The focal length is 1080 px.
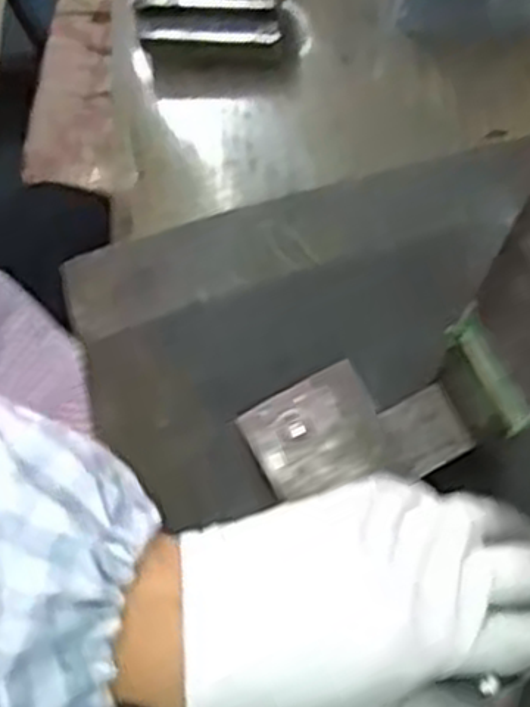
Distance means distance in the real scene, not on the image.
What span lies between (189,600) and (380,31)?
12.16 inches

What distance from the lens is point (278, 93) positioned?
21.47 inches

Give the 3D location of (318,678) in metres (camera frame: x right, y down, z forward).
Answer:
(0.018, 0.105, 0.364)

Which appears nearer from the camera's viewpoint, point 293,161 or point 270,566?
point 270,566

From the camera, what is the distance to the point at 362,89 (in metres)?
0.542

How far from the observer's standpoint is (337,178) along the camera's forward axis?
20.65 inches

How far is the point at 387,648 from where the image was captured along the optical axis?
36.4 centimetres

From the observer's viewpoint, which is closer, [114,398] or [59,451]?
[59,451]

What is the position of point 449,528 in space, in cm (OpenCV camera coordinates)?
(6.5, 6.1, 38.7)

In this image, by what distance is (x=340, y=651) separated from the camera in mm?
365

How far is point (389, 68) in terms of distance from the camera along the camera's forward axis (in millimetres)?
543

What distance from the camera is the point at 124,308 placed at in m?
0.514

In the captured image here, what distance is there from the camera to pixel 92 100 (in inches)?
38.98

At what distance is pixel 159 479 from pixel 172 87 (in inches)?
7.97

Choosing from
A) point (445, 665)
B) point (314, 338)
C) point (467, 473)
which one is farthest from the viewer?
point (314, 338)

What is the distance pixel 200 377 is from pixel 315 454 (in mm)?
80

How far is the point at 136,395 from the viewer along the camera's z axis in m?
0.494

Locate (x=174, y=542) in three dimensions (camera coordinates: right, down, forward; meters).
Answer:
(-0.031, 0.065, 0.387)

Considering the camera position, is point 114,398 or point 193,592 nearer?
point 193,592

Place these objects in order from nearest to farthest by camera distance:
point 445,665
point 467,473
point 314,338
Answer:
point 445,665
point 467,473
point 314,338

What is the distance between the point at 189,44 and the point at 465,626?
0.990ft

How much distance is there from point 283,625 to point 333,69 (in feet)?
0.959

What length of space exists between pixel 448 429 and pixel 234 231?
0.497 ft
